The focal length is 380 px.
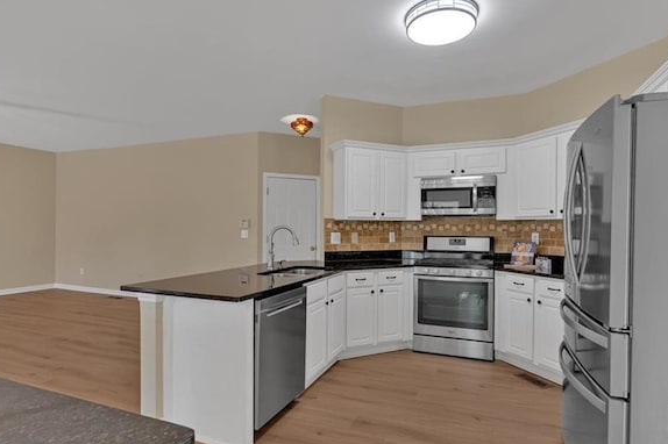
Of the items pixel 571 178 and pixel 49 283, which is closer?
pixel 571 178

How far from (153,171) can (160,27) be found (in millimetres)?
4155

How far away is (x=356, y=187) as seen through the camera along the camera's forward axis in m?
3.99

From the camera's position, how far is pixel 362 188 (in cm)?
401

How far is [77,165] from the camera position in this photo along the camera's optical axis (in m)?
7.25

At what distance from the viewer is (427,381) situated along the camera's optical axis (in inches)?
123

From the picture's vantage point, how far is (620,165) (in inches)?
58.8

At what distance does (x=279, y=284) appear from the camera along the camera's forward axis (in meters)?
2.57

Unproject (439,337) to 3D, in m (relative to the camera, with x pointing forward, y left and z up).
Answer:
(3.79, -1.06, -1.17)

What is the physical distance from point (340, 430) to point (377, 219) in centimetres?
222

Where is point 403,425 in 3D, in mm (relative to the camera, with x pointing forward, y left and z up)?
(2444, -453, -1334)

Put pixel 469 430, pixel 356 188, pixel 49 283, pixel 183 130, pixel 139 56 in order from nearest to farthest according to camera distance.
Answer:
1. pixel 469 430
2. pixel 139 56
3. pixel 356 188
4. pixel 183 130
5. pixel 49 283

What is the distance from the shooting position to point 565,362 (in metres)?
2.01

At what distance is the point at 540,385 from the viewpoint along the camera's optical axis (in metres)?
3.08

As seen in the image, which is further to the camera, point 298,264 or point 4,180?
point 4,180

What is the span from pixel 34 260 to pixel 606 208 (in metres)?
8.70

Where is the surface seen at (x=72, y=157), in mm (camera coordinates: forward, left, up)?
(7303, 4939, 1218)

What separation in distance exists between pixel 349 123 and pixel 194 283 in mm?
2555

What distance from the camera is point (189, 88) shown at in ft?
13.5

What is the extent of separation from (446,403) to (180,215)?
16.7 feet

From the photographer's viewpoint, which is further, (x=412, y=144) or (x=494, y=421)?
(x=412, y=144)

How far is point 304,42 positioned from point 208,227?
151 inches

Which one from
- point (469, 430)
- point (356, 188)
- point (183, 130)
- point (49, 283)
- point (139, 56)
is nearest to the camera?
point (469, 430)
